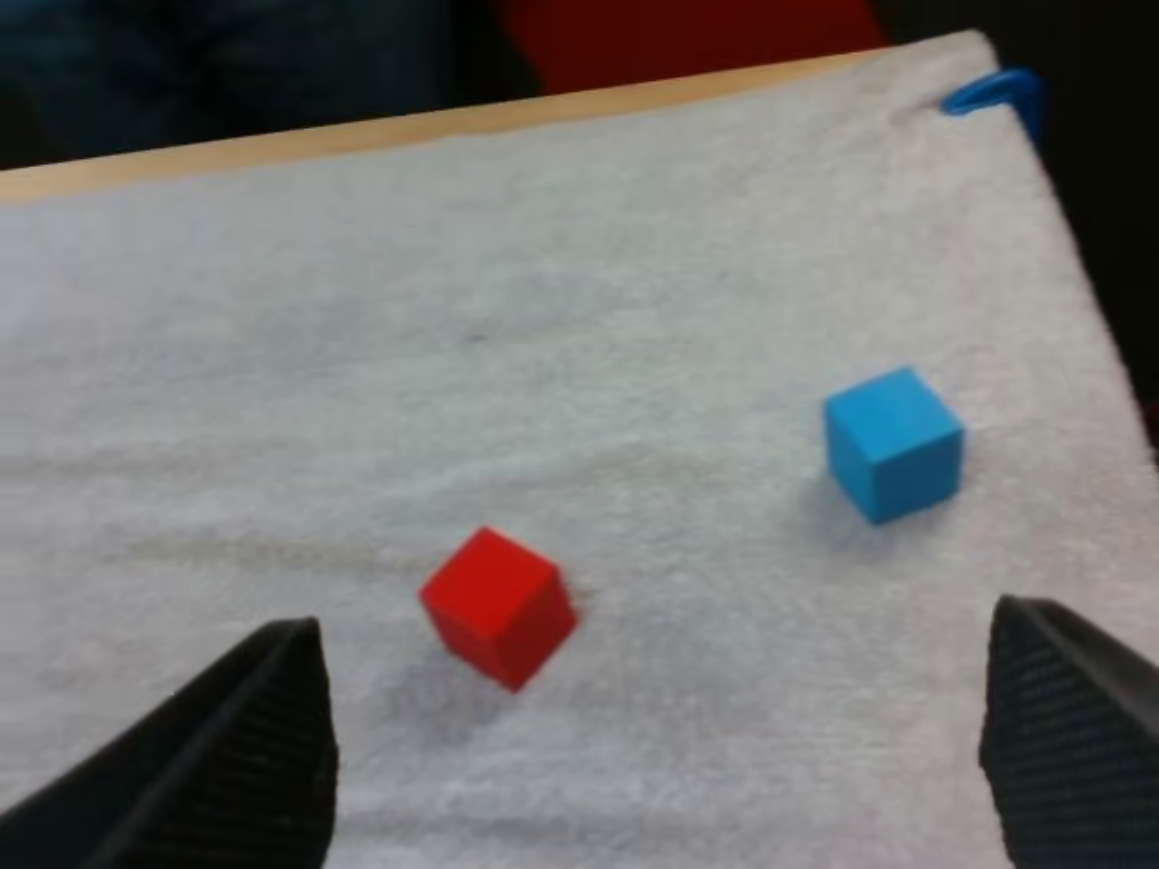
Query: Is the red cube at pixel [497, 605] more than 90 mm in width?
Result: no
Query: Taking the red cube at pixel [497, 605] as the reference point, is the blue cube at pixel [895, 442] to the right or to the left in the picture?
Result: right
Query: Considering only the image's vertical axis, to reach the red cube at pixel [497, 605], which way does the blue cube at pixel [895, 442] need to move?
Result: down
